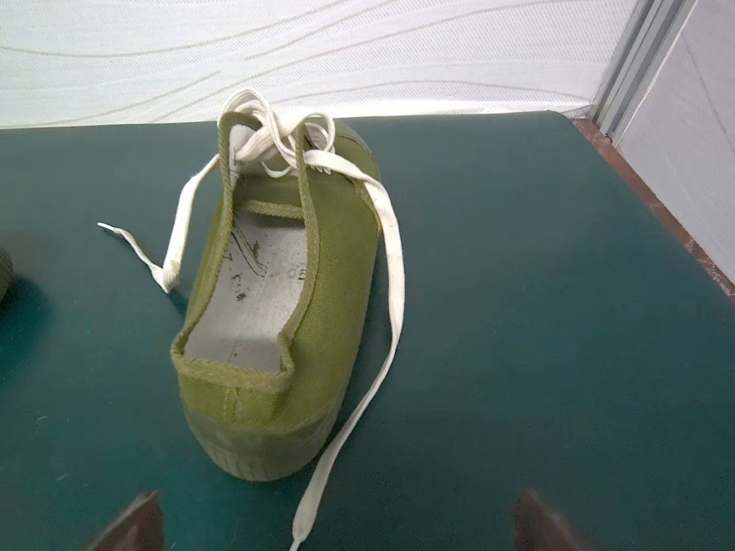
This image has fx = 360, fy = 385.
The planar move that aligns the end effector with the shoe at pixel (x=297, y=328) is 2 cm left and 1 cm up.
Depth-wise, along the approach, the shoe at pixel (x=297, y=328) lies in front of the fingers by 7 cm.
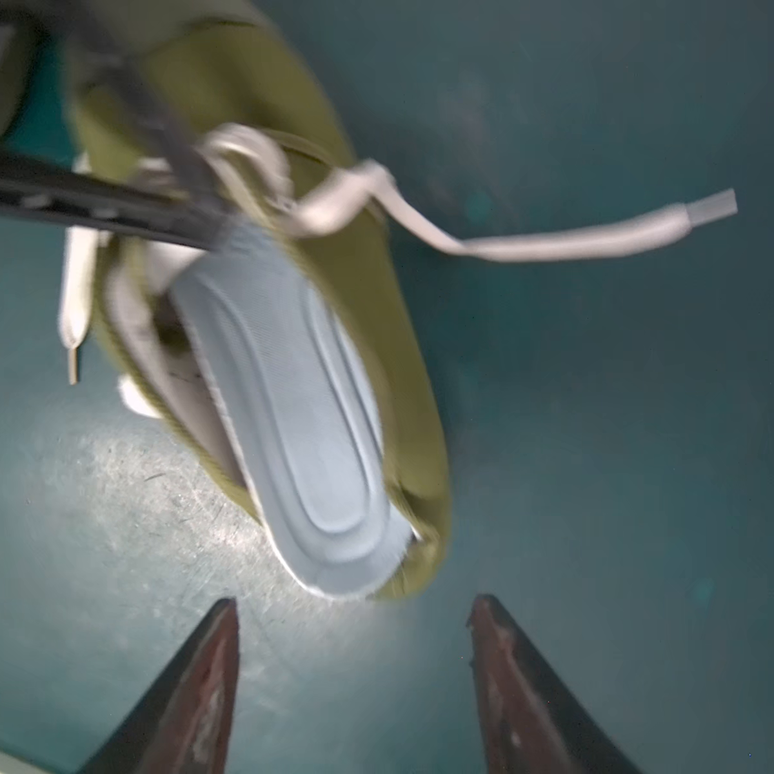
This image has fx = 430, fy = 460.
Depth-wise, along the approach, the grey insole at pixel (x=298, y=416) lies in front of the fingers by 9 cm.
